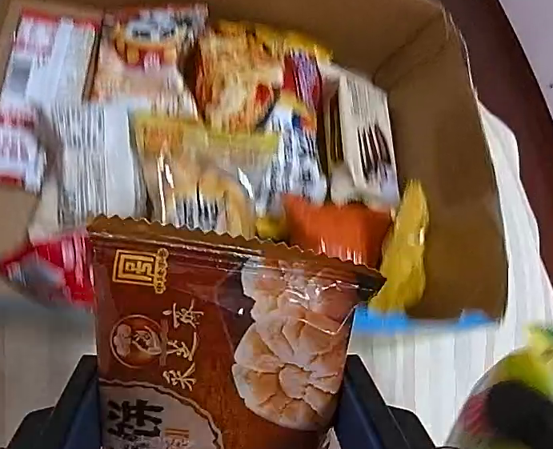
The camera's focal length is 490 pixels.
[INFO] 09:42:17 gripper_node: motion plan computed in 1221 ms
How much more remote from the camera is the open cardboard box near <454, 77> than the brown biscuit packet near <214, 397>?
Depth difference is 0.244 m.
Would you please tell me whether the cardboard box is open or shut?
The cardboard box is open.
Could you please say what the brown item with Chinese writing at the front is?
A packaged pastry or biscuit
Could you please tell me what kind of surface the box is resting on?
A pale, striped cloth-like surface
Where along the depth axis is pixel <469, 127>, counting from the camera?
Roughly 0.336 m from the viewpoint.
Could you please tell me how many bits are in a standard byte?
Eight bits
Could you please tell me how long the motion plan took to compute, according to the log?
1221 ms
